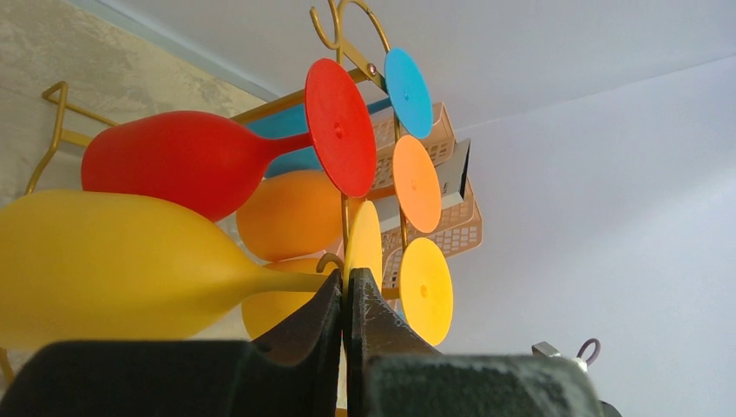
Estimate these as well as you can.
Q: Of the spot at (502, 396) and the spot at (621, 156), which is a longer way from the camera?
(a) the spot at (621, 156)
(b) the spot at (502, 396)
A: (a) the spot at (621, 156)
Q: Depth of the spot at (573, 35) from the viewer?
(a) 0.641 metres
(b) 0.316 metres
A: (a) 0.641 metres
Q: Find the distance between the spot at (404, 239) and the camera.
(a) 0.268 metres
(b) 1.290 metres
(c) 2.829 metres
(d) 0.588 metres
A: (a) 0.268 metres
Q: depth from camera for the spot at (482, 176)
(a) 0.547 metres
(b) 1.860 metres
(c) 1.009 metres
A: (c) 1.009 metres
